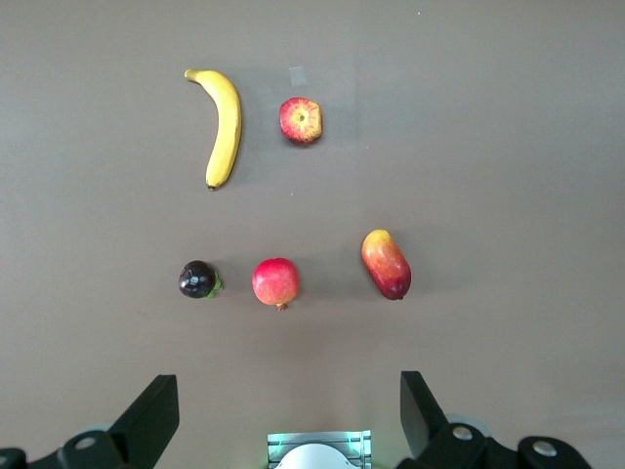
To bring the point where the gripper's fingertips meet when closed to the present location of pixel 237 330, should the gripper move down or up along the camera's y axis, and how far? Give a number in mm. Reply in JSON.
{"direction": "down", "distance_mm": 103}

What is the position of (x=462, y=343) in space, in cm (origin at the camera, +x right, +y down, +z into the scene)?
(26.6, 19.0, 68.4)

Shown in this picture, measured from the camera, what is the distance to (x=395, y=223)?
64.8cm

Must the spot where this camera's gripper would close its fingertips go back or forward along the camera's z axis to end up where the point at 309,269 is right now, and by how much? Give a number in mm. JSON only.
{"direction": "forward", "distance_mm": 497}

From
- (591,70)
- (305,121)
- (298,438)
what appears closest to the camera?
(305,121)

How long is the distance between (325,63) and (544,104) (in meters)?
0.36

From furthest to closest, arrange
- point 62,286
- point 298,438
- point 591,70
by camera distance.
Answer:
point 298,438 → point 62,286 → point 591,70

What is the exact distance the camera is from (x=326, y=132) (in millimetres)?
624

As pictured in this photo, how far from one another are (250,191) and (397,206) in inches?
9.88

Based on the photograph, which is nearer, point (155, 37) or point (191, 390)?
point (155, 37)

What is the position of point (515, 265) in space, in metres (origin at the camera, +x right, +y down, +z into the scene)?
(0.349, 0.046, 0.658)

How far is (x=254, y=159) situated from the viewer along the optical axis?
631mm

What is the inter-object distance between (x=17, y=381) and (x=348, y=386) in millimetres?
613

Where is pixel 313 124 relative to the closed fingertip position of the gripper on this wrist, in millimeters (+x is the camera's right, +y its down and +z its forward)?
(8, -233, 402)

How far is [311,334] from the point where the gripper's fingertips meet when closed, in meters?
0.53

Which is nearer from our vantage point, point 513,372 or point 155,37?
point 155,37

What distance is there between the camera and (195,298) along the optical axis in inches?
24.38

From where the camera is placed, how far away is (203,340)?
68.2cm

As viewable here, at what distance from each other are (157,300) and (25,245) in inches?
9.65

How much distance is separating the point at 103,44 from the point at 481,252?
2.346ft

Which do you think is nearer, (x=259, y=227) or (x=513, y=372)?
(x=259, y=227)

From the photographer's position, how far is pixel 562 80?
1.998 ft

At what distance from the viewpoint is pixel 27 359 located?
688 millimetres

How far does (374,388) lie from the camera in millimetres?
699

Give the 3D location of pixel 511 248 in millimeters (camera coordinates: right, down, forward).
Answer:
(339, 17, 653)

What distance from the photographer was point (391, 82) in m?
0.61

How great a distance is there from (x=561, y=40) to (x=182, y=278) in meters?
0.72
